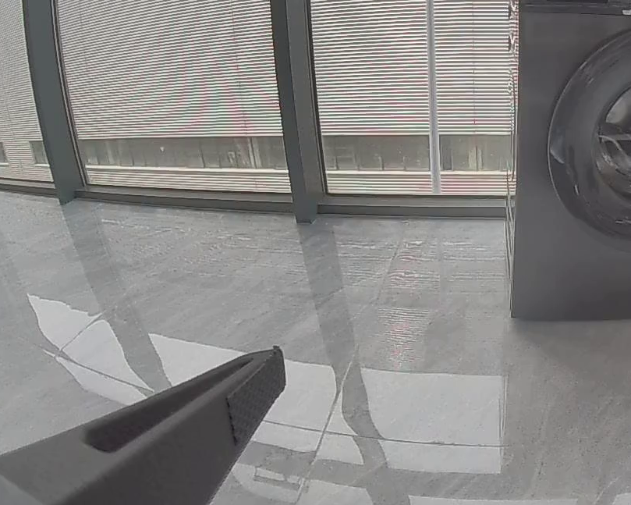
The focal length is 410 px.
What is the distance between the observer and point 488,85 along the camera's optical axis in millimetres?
1208

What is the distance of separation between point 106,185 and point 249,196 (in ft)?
3.01

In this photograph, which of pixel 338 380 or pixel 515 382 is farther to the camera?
pixel 338 380

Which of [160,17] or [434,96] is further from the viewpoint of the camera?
[160,17]

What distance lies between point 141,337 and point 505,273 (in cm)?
101.4

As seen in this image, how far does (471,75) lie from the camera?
3.985ft

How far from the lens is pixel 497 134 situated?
1283mm

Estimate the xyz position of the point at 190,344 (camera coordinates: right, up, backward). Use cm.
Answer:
(-32.2, -23.7, -109.3)

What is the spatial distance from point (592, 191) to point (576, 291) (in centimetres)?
25.2

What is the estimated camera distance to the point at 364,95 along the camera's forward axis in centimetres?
141.1

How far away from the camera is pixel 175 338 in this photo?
111.9 cm

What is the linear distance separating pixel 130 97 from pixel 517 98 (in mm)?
1782

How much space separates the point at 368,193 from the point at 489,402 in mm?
1010

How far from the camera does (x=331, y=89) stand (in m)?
1.45

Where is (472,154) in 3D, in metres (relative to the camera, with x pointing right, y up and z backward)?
(0.555, 0.347, -1.358)

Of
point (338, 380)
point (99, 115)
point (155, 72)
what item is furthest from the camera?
point (99, 115)

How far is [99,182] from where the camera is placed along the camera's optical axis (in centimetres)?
219.9

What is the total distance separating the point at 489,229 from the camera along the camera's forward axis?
131.2cm

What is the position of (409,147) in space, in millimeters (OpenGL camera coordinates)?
(335, 386, -1445)

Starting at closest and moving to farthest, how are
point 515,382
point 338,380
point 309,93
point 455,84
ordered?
point 515,382, point 338,380, point 455,84, point 309,93

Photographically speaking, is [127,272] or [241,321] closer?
[241,321]

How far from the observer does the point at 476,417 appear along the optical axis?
73.1 cm

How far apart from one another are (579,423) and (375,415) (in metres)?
0.39
